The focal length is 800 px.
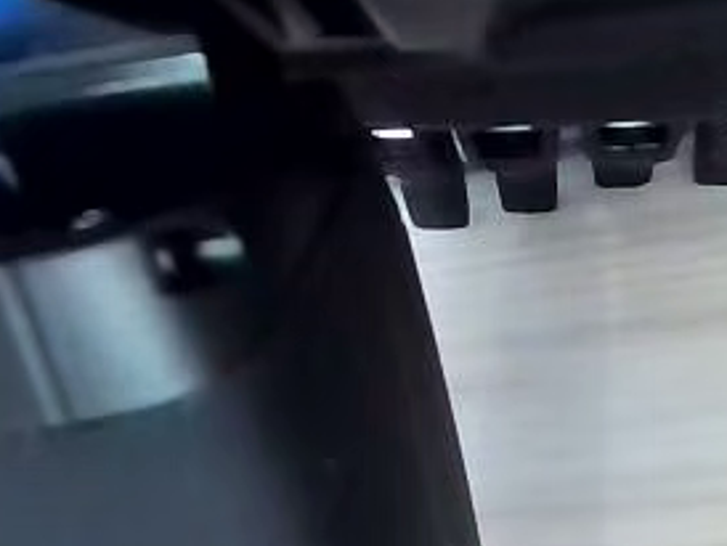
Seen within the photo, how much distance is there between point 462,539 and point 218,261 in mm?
42

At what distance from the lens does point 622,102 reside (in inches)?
2.60

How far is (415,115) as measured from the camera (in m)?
0.07

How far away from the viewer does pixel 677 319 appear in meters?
0.17

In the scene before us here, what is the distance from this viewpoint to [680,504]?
0.458 feet

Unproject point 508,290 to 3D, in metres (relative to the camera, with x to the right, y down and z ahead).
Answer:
(0.035, 0.004, 0.191)

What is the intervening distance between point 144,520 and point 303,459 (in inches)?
0.41

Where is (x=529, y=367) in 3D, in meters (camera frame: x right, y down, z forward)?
(0.036, 0.021, 0.174)

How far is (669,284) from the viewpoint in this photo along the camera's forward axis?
0.564ft

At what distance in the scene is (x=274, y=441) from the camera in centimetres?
5.6

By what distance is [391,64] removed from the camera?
0.06 meters

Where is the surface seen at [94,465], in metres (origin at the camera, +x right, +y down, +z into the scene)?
(-0.016, 0.012, 0.055)

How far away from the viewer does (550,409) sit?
0.17 metres

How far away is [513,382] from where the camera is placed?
0.17m

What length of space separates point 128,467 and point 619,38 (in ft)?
0.14
